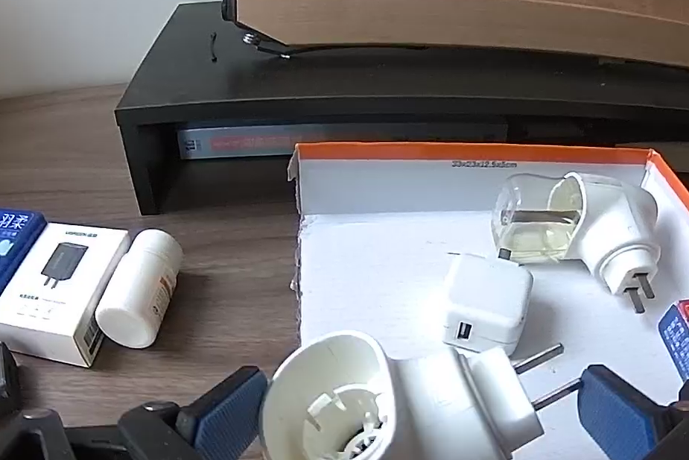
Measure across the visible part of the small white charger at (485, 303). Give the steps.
True size ≈ 3.9 cm
Edges: (442, 294), (526, 312)
Size in the image = √((526 − 442)² + (312 − 294)²) = 86 px
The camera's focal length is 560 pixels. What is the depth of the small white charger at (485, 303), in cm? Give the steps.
Distance = focal length × true size / size in the image = 560 × 3.9 / 86 = 25.4 cm
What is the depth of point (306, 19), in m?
0.315
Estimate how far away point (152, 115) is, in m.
0.276
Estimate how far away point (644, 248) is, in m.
0.276
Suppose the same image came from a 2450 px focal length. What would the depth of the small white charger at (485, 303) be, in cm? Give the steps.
Distance = focal length × true size / size in the image = 2450 × 3.9 / 86 = 111.1 cm
